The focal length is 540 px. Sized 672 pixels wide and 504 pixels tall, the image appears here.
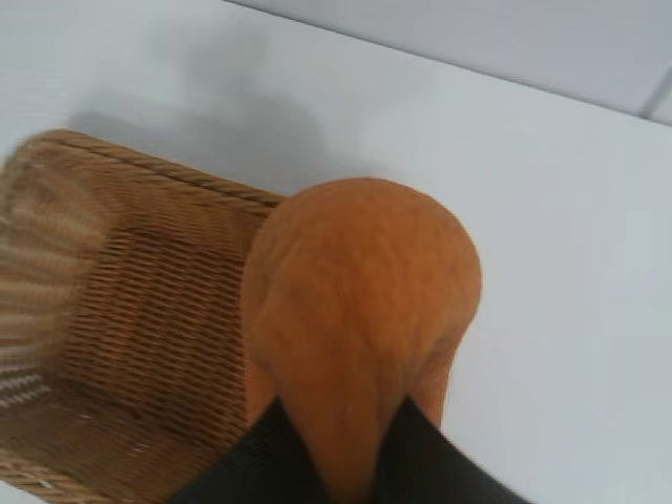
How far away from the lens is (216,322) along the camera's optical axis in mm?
362

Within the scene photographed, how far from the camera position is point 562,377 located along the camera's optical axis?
336 millimetres

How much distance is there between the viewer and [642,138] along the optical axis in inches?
14.75

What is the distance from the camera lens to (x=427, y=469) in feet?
0.24

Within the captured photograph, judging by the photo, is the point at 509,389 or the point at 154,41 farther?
the point at 154,41

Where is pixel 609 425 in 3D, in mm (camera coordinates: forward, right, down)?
(325, 161, 111)

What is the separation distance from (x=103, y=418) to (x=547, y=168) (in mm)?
337

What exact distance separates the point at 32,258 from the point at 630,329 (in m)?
0.38

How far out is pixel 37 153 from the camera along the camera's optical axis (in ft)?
1.06

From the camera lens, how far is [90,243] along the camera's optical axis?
1.250 feet

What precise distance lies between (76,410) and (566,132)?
1.241 ft

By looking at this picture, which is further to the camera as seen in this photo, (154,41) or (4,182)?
(154,41)

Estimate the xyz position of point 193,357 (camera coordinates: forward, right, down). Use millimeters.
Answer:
(357, -96, 77)

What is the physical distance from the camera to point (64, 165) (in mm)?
331

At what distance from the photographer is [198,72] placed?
16.74 inches

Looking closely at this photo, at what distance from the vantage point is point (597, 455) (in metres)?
0.32

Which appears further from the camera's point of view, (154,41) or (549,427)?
(154,41)

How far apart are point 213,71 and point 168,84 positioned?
37mm

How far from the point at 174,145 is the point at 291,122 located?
0.09m

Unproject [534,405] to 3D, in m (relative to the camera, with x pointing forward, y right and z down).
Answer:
(0.333, 0.120, 0.102)

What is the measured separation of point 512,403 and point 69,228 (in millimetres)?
310
